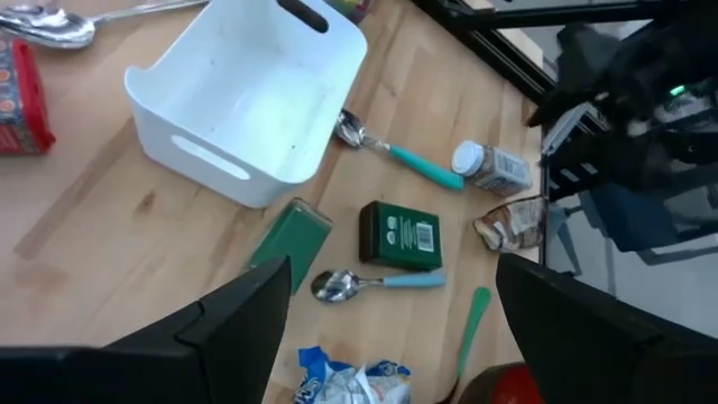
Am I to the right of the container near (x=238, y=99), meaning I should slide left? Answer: yes
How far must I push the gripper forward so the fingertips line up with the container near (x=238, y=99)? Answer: 0.266 meters
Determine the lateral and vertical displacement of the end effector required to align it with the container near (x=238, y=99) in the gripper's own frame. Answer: left by 0.130 meters, then up by 0.032 meters
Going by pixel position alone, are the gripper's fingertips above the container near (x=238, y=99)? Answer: no
